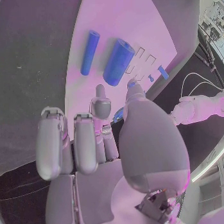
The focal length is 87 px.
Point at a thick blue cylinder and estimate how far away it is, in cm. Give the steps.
Pixel: (117, 61)
Edges: (108, 58), (127, 67)
Size in pixels = √((127 − 108)² + (67 − 58)²) = 21 px
Actual size ≈ 3.1 cm
Distance = focal length × actual size / size in pixels = 87 × 3.1 / 21 = 12.8 cm
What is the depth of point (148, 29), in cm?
13.4
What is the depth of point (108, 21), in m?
0.092
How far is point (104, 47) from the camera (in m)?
0.120
